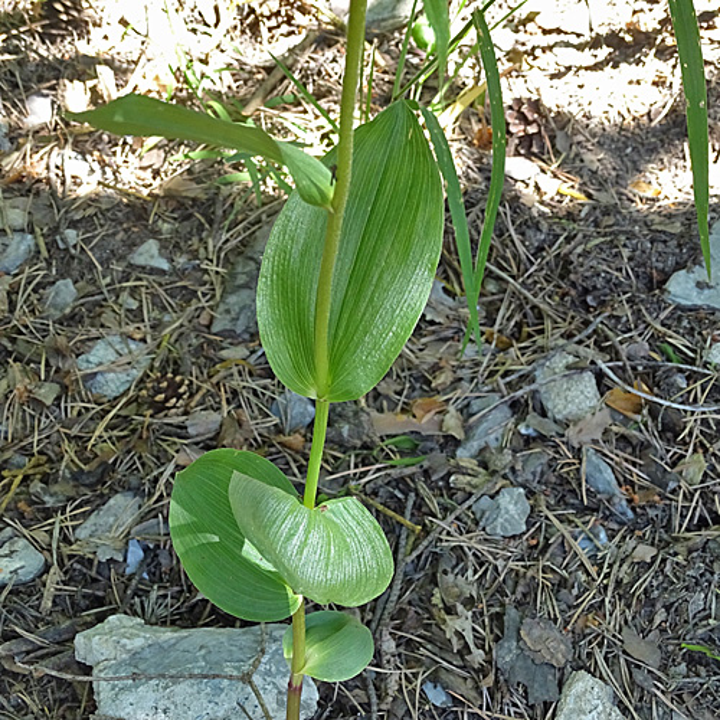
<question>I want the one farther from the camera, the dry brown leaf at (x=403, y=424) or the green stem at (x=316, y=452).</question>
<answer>the dry brown leaf</answer>
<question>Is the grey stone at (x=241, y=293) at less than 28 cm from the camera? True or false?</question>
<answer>false</answer>
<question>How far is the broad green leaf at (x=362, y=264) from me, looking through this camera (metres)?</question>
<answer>about 0.416 m</answer>
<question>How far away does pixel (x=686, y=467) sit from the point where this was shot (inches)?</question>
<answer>about 20.2 in</answer>
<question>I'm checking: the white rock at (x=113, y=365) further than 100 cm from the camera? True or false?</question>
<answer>false</answer>
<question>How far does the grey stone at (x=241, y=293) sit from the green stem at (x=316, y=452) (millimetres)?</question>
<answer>about 172 mm</answer>
